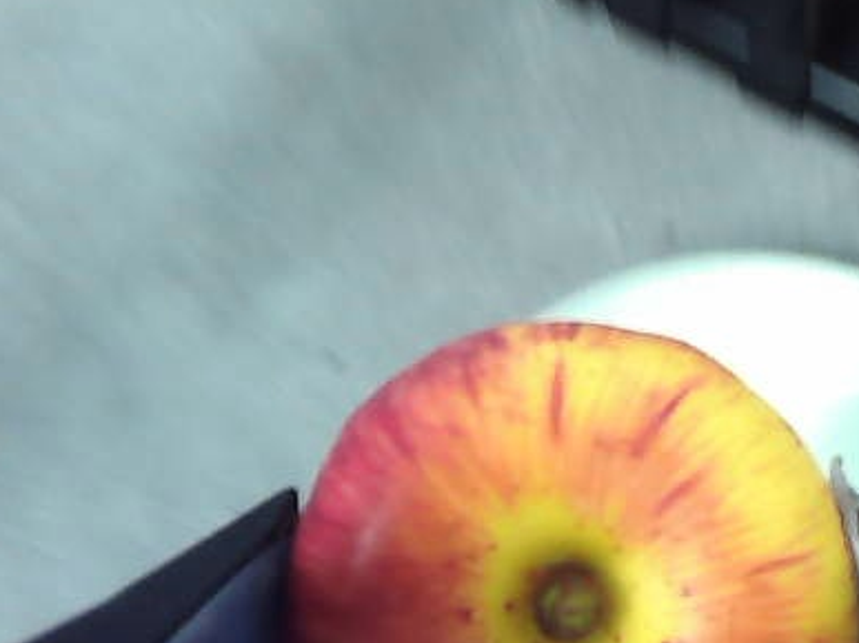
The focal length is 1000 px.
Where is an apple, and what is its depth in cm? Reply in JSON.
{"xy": [571, 555], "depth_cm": 10.7}
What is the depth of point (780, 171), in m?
0.334
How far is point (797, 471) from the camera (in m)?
0.114
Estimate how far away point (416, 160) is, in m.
0.369
